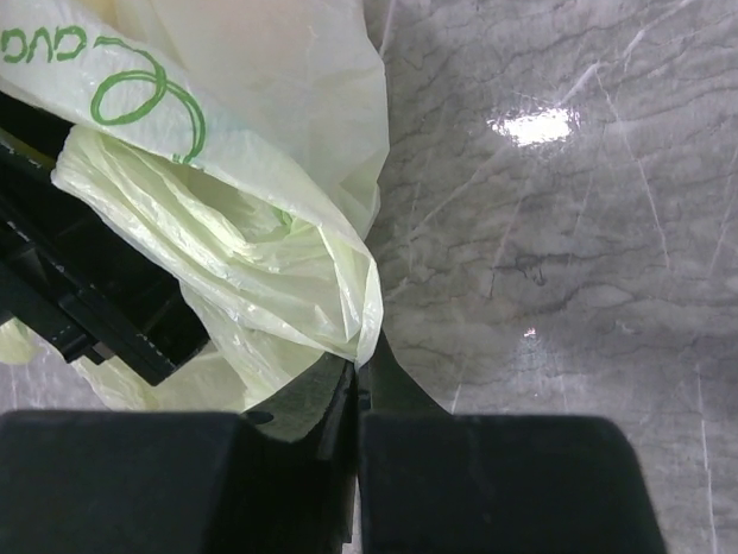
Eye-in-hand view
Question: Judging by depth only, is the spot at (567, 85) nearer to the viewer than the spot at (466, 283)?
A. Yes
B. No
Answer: A

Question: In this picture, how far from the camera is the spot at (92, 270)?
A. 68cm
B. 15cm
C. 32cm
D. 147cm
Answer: B

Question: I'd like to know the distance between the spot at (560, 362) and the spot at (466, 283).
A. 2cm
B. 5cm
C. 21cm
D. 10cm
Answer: B

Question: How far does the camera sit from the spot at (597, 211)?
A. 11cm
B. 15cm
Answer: B

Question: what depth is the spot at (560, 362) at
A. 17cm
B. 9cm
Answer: A

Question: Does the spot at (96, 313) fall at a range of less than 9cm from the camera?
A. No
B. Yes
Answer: A

